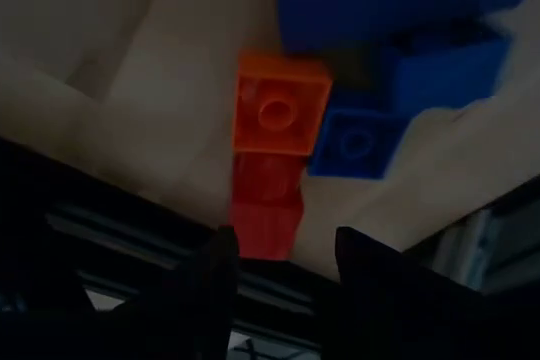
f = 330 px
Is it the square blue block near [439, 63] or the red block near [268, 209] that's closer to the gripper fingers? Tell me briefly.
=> Looks like the red block.
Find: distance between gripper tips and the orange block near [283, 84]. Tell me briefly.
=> Something like 0.052 m.
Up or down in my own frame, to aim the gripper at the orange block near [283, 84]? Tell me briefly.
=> Shift up.
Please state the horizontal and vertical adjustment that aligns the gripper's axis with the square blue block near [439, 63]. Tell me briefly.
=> Move the gripper 0.044 m right and 0.056 m up.
